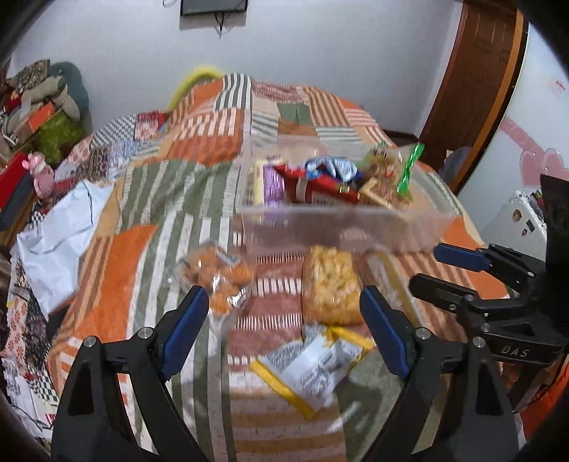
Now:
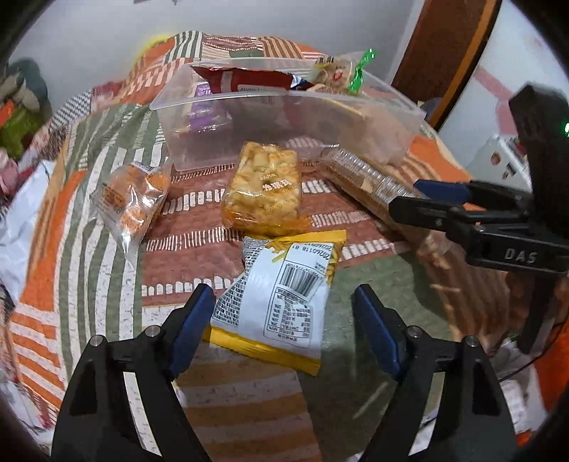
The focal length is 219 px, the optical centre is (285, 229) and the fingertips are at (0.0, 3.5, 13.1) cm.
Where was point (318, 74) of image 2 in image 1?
[371, 165]
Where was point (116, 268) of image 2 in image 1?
[201, 338]
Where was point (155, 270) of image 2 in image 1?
[239, 344]
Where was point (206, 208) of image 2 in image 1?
[279, 296]
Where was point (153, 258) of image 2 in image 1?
[236, 334]
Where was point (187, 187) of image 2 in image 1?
[260, 273]
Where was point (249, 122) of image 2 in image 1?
[315, 220]
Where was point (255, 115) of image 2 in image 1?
[320, 217]
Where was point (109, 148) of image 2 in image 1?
[176, 213]
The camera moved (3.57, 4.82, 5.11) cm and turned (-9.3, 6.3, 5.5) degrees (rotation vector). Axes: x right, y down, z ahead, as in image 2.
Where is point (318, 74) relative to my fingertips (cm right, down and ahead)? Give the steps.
In image 1: (371, 165)
Lens distortion: too large to triangulate
Depth ≈ 21.5 cm
Right of the camera ≈ 4.1 cm
Down from the camera ≈ -18.8 cm
Offset = (right, down, depth) - fingertips = (4.1, -18.8, 21.5) - (0.0, 3.5, 13.1) = (4.1, -22.3, 8.4) cm
Between the fingers? no
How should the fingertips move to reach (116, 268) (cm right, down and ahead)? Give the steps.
In image 1: (201, 338)
Lens distortion: too large to triangulate
Depth ≈ 12.0 cm
Right of the camera ≈ -12.1 cm
Down from the camera ≈ 2.8 cm
Offset = (right, down, depth) - fingertips = (-12.1, 2.8, 12.0) - (0.0, 3.5, 13.1) = (-12.1, -0.7, -1.1) cm
Between the fingers? no
